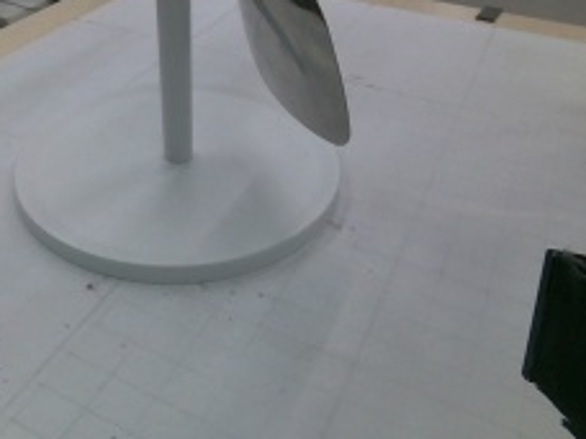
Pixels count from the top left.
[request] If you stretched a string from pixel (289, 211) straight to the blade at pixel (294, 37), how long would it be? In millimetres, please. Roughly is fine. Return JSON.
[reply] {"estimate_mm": 116}
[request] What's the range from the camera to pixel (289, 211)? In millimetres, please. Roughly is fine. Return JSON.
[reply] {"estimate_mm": 329}
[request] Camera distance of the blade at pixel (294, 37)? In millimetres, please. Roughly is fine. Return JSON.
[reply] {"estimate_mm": 238}
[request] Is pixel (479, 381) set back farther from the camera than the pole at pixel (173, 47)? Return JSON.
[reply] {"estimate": false}
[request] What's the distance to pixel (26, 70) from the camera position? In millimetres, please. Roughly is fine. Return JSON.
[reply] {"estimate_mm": 459}
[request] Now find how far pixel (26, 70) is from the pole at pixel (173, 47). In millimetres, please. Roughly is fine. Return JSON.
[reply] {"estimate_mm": 225}
